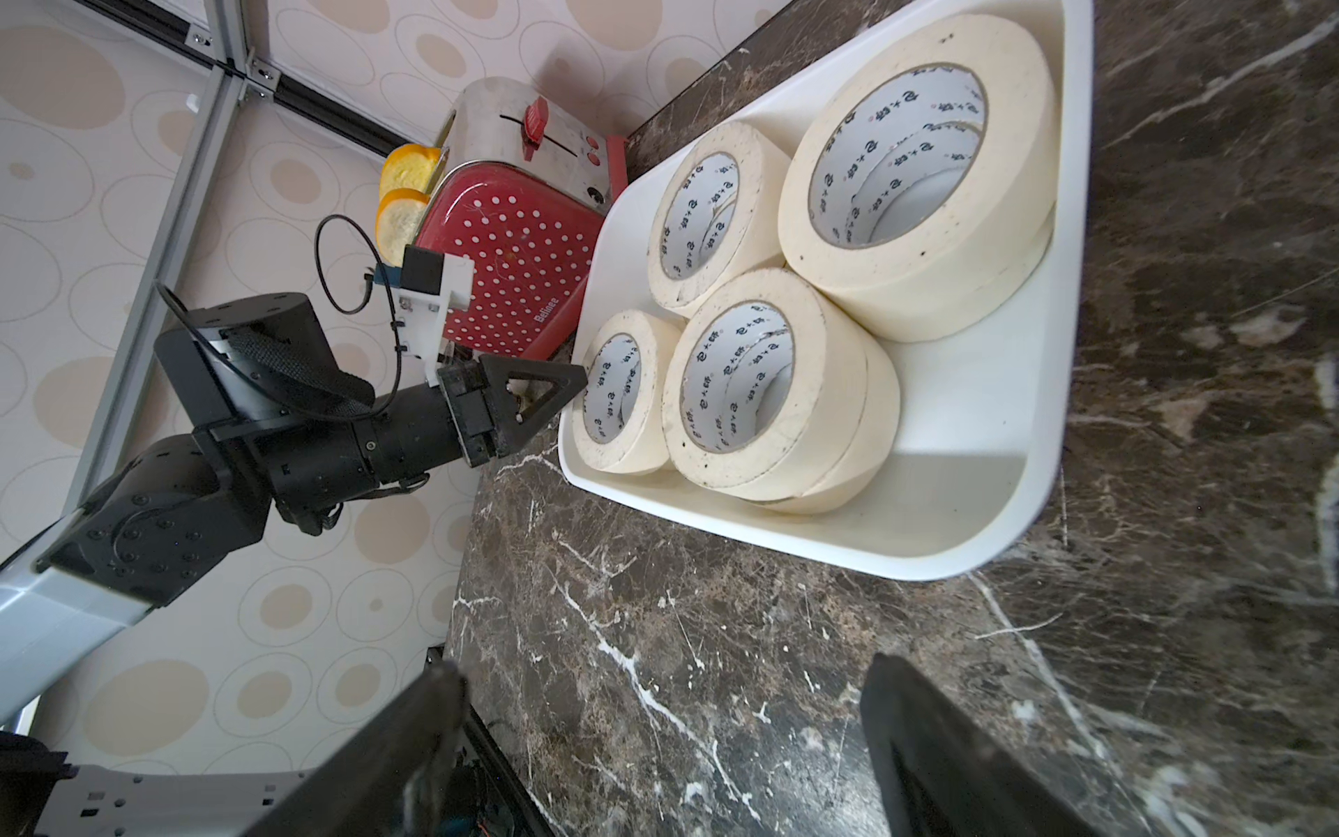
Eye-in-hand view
width of the piles? Round it.
13 cm

Next, the distance between the box at (x=963, y=405) and the piles at (x=843, y=413). Round it.
7 cm

Estimate the camera's range to the piles. Round it.
22 cm

